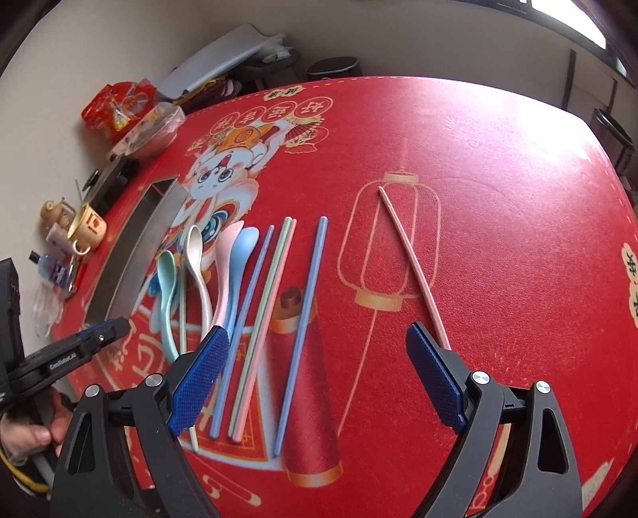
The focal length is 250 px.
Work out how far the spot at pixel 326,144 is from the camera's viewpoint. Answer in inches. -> I'd say 12 in.
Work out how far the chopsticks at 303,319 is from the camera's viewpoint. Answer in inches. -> I'd say 8 in.
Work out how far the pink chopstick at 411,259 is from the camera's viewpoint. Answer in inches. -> I'd say 8 in.
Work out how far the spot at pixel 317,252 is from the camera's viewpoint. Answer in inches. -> I'd say 9 in.
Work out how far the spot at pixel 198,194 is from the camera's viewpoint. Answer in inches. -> I'd say 14 in.
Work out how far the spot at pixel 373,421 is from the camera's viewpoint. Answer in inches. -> I'd say 6 in.
